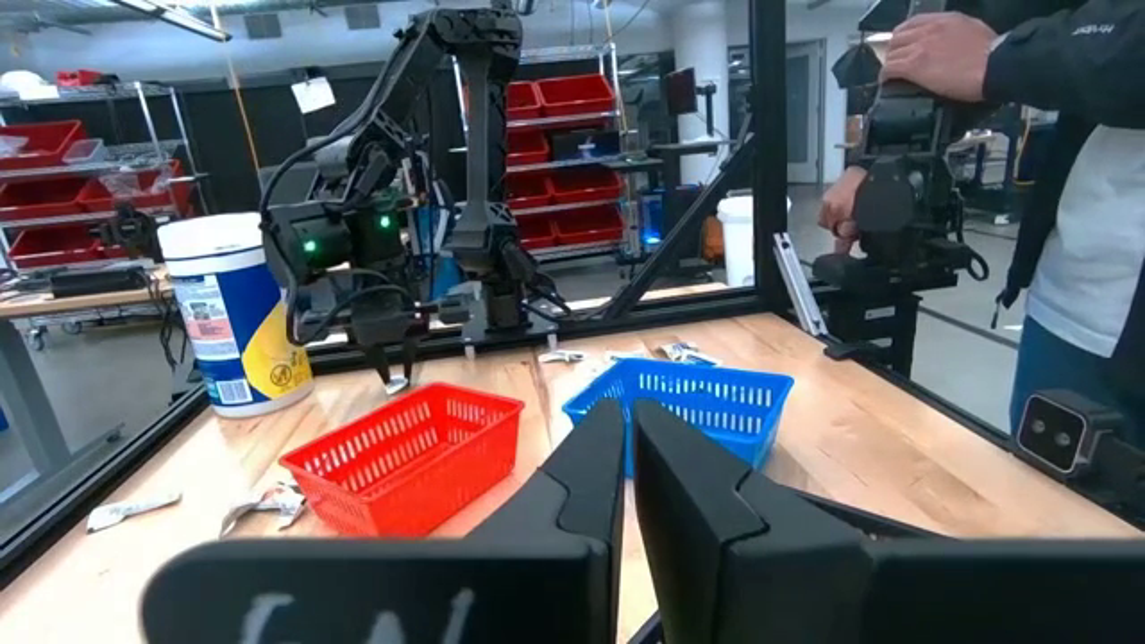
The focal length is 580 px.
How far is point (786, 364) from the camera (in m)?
0.633
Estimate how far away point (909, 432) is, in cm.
47.4
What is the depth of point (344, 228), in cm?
56.1
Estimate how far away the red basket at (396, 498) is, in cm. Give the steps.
Physical span ≈ 15.9 cm
Opposite edges: (316, 514), (520, 412)
Span in pixels = sqrt((520 - 316)^2 + (514 - 412)^2) = 228 px
Depth = focal length * physical span / span in pixels = 580 * 15.9 / 228 = 40.4 cm
